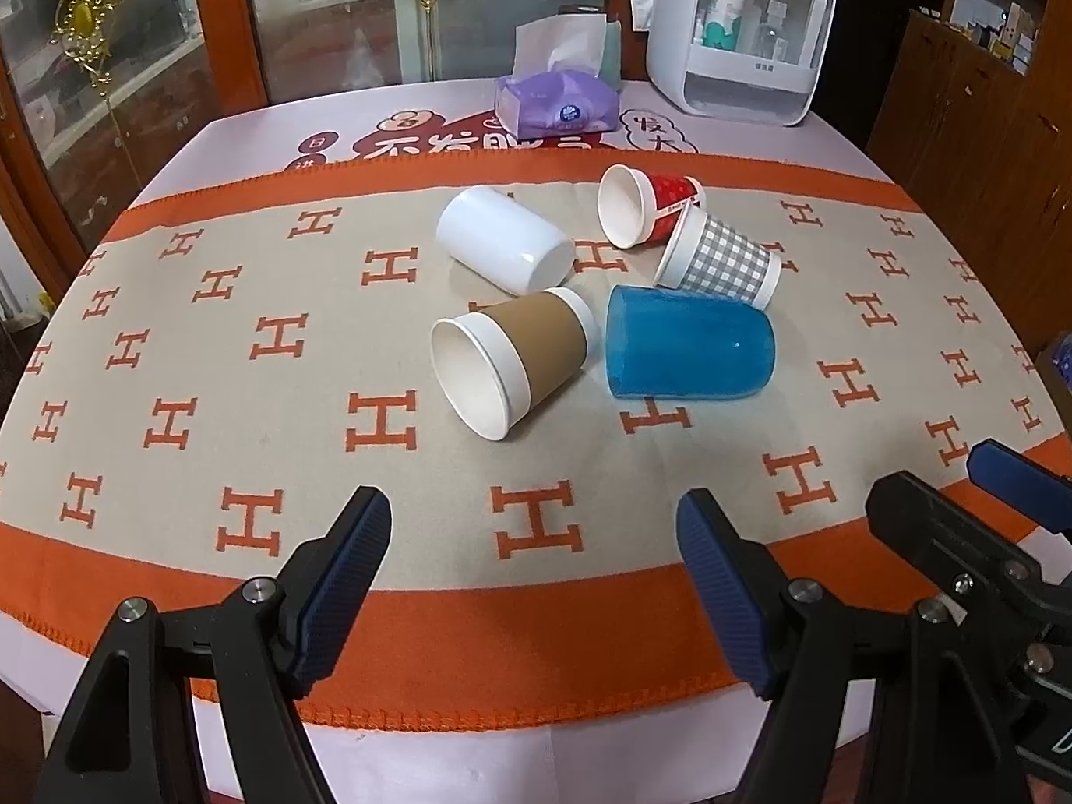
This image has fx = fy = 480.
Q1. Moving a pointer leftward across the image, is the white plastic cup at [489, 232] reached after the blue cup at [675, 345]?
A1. yes

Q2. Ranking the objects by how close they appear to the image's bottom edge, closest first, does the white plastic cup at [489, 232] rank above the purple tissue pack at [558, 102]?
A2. yes

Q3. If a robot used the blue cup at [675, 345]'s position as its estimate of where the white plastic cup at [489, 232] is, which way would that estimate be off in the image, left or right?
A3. right

